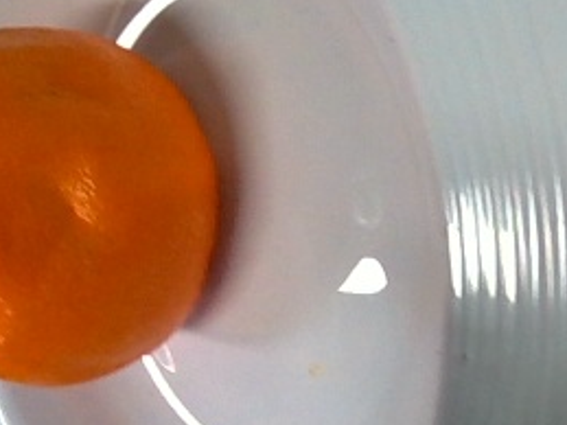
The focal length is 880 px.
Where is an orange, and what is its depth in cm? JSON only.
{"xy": [51, 185], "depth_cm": 15.2}
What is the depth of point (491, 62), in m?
0.104
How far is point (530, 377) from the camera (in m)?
0.111
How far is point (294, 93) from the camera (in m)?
0.161
